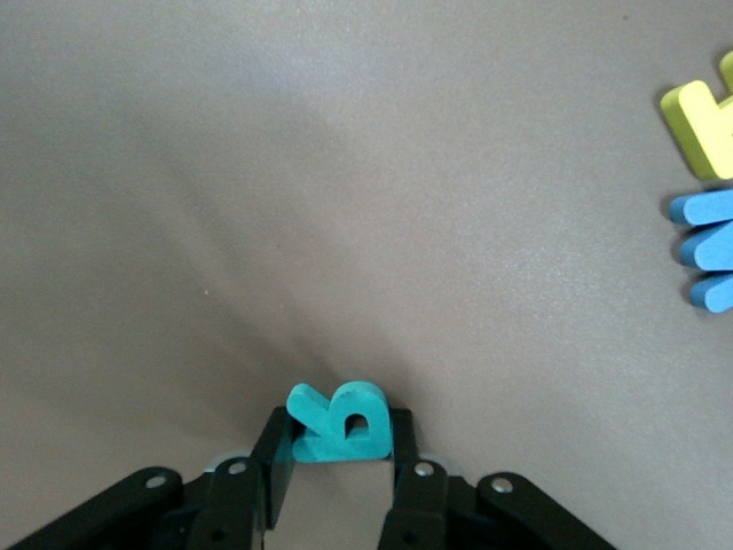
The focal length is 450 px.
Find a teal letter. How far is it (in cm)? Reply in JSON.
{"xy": [341, 422], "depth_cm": 14.6}
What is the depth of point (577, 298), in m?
0.147
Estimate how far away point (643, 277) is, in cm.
14.6
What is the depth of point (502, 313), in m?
0.148
